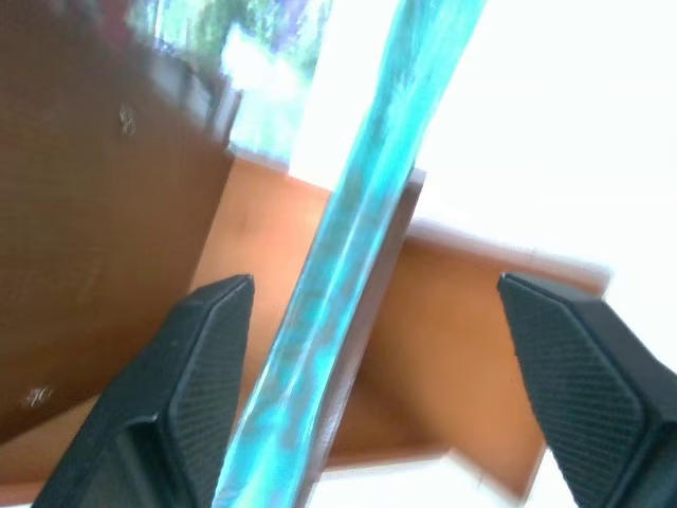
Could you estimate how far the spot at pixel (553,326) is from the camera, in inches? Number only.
3.2

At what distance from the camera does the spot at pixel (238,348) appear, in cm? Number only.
9.3

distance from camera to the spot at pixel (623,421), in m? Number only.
0.062

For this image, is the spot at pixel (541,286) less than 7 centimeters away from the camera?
No

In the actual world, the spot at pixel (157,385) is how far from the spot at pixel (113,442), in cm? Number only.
0.9

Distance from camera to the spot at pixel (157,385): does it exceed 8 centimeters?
No

